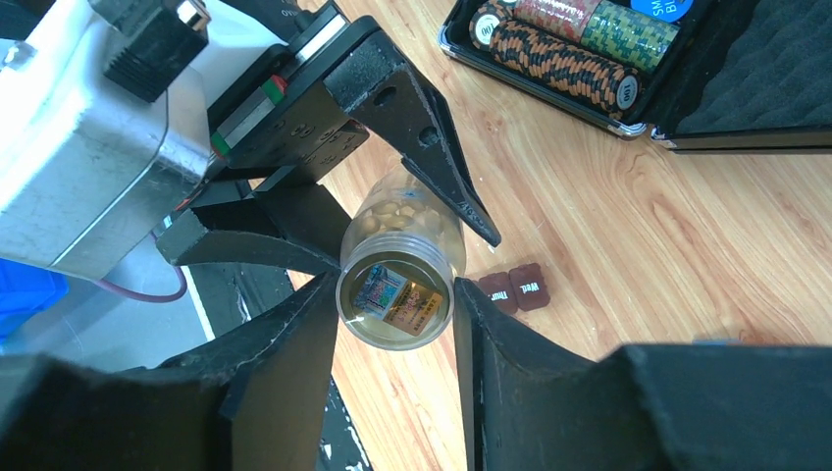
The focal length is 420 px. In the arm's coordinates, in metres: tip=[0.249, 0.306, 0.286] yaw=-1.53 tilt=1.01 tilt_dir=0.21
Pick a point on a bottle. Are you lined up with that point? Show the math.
Bottle: at (402, 247)
Where the gripper would land if it went straight down: (395, 284)
Gap right in the picture: about 0.007 m
Gap up in the picture: about 0.012 m
Picture right, in the arm's axes = (cos(yaw), sin(yaw)) = (cos(-1.53), sin(-1.53)) = (0.041, -0.999)
Picture up, in the arm's axes = (-sin(yaw), cos(yaw)) = (0.999, 0.041)
Move = gap right * picture right + gap up * picture up = 0.007 * (0.041, -0.999) + 0.012 * (0.999, 0.041) = (0.012, -0.007) m
Target = tip + move = (0.249, 0.306) + (0.012, -0.007) = (0.261, 0.299) m
Distance to move = sqrt(0.012^2 + (-0.007)^2) = 0.014 m
Lined up (within 0.02 m)? 0.014 < 0.02, so yes
